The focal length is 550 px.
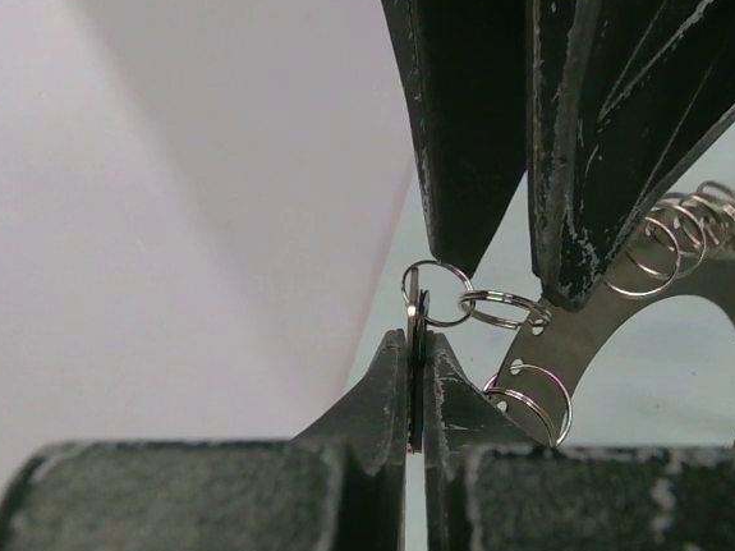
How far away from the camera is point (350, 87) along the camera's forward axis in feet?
2.597

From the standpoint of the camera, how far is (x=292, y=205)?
0.750 metres

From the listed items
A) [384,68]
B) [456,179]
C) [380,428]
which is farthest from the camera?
[384,68]

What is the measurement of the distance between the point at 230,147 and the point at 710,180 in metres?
0.544

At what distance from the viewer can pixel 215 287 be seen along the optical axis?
703 millimetres

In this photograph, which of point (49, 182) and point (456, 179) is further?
point (49, 182)

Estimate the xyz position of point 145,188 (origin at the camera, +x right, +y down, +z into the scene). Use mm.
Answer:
(-255, -101, 667)

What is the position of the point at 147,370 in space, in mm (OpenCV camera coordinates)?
(-253, 110, 667)

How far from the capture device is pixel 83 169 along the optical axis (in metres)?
0.639

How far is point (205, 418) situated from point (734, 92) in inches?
27.05

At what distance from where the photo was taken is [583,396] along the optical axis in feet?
1.450

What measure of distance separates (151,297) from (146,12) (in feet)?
1.093

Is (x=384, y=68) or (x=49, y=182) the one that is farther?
(x=384, y=68)

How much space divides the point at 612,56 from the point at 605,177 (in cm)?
2.1

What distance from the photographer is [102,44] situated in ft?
2.126

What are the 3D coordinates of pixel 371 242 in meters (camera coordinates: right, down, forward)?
(0.008, -0.048, 0.806)

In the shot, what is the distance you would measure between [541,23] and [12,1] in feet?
2.293

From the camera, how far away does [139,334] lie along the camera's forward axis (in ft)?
2.178

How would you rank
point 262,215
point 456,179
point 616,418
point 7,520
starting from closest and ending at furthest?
point 7,520 → point 456,179 → point 616,418 → point 262,215

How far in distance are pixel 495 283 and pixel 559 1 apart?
0.515 metres

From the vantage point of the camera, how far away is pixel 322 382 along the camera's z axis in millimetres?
770

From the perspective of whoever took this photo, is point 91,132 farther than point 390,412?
Yes

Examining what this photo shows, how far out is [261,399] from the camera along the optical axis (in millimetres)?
731
